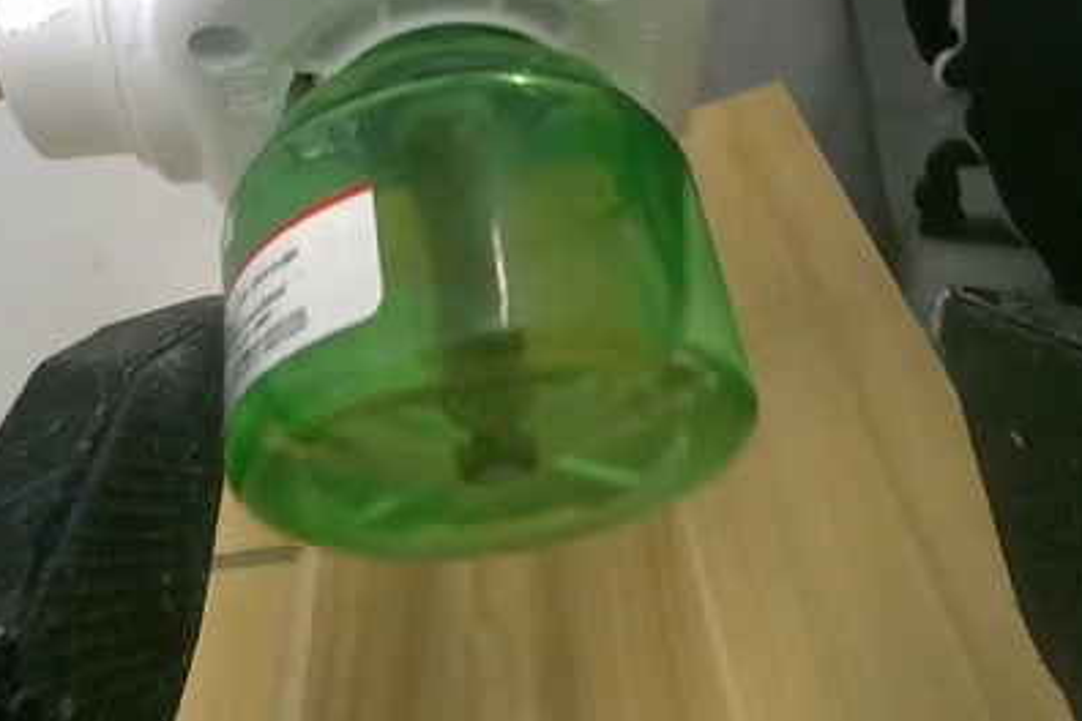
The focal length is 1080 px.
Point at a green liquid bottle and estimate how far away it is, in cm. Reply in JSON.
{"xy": [487, 356], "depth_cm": 7.7}
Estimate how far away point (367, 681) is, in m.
0.350
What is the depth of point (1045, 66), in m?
0.833
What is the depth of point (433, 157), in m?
0.084
